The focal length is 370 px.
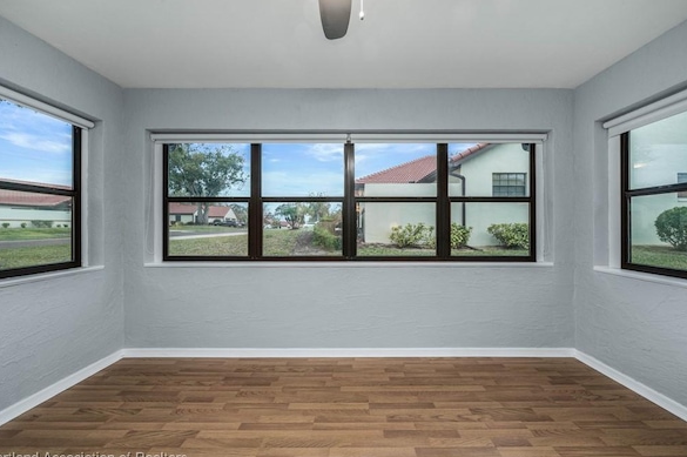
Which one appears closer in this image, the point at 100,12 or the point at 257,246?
the point at 100,12

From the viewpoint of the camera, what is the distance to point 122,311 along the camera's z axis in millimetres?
3546

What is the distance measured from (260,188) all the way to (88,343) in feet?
6.46

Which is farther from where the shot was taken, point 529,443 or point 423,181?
point 423,181

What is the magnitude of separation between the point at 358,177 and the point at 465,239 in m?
1.25

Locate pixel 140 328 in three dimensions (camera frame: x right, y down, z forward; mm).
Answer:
(-1940, 952, 3566)

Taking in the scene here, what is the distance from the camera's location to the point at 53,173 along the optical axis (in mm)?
2973

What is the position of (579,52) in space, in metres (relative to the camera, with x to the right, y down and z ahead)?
(1.76, -1.32, 2.69)

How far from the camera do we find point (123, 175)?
3.51 metres

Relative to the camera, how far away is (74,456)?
209 centimetres

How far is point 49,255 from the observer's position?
2960 millimetres

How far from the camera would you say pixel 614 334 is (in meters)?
2.99

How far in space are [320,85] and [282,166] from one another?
876mm

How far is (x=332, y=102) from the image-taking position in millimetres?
3475

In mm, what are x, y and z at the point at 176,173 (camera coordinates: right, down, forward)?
(-1685, -561, 3739)

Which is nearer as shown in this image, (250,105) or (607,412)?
(607,412)

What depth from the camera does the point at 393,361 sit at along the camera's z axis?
342 cm

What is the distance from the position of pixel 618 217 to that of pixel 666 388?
1.35 m

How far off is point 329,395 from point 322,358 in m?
0.73

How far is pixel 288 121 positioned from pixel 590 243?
2.99 m

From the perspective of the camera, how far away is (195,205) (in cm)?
373
